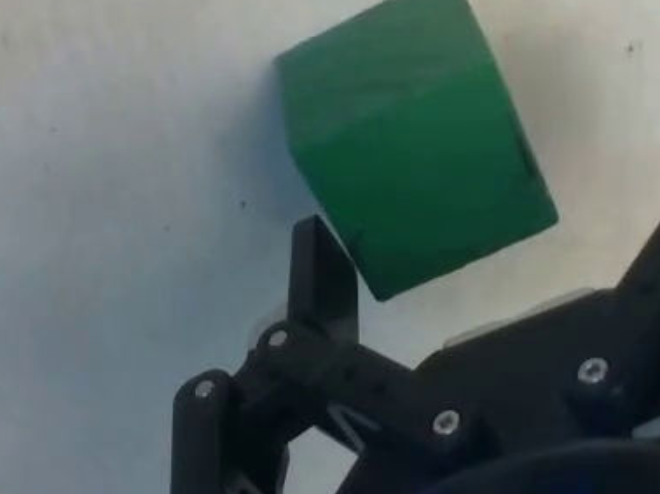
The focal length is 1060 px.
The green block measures 4.8 cm across.
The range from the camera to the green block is 23.5 cm.
